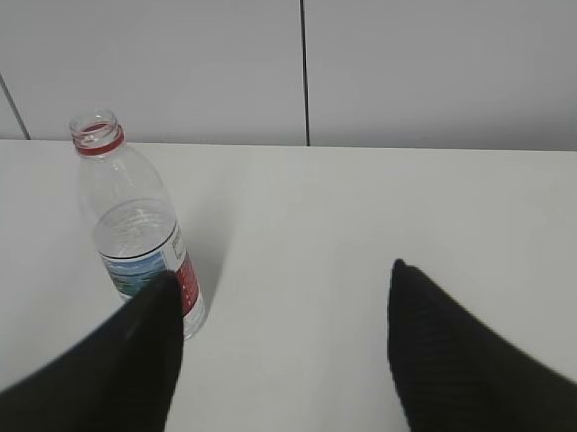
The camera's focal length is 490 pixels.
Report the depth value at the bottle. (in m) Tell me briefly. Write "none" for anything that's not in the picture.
The bottle is at a depth of 0.355m.
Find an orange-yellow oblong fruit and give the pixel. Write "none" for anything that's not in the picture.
none
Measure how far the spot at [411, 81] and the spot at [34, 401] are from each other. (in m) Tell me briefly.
The vector from the spot at [411, 81] to the spot at [34, 401] has a length of 0.573m.
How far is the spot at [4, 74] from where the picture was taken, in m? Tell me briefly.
The spot at [4, 74] lies at roughly 0.628m from the camera.
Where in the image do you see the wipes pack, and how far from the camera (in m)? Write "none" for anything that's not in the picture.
none
